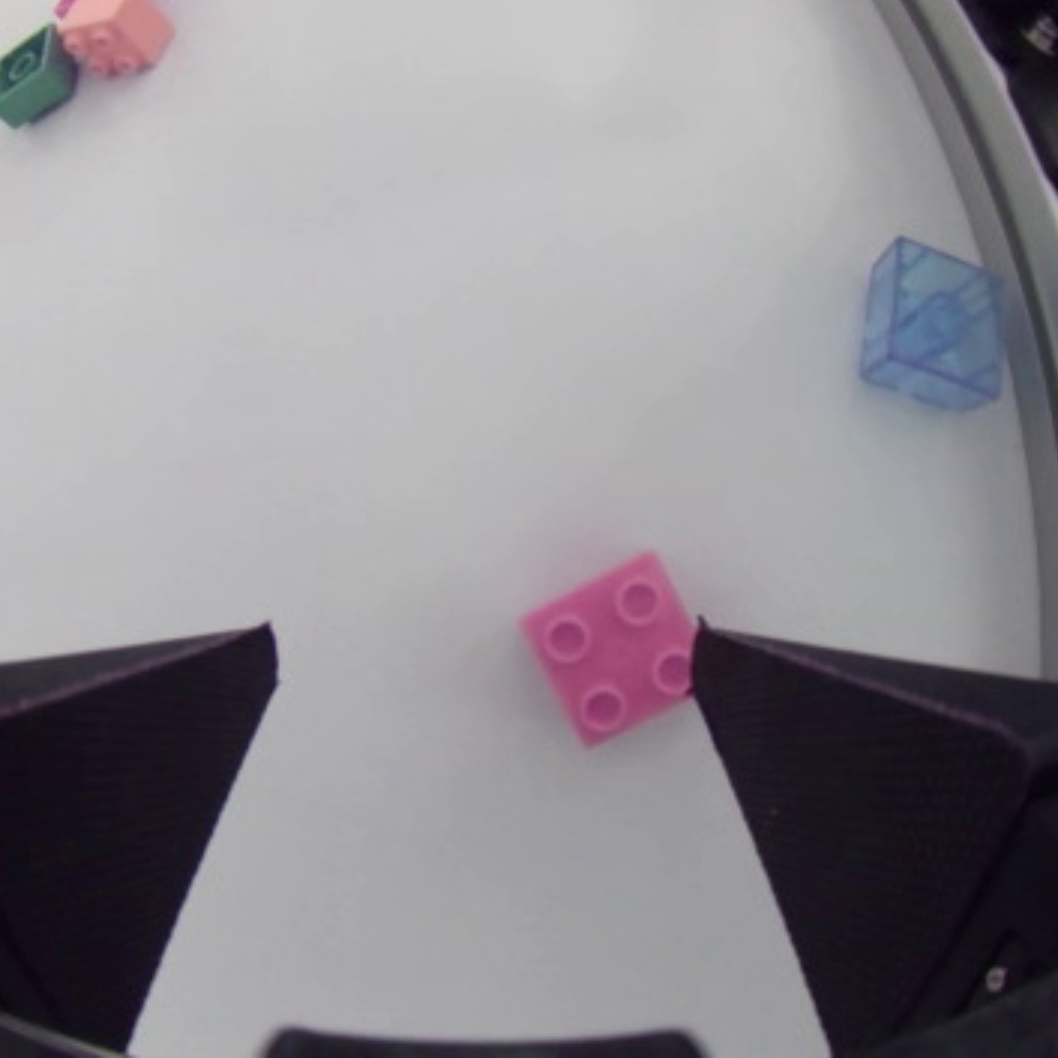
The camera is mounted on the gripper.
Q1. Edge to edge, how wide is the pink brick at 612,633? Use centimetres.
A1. About 3.1 cm

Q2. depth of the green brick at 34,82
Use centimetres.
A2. About 18.4 cm

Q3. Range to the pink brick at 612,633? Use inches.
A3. About 5.3 in

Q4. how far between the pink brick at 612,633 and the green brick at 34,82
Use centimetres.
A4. About 27.0 cm

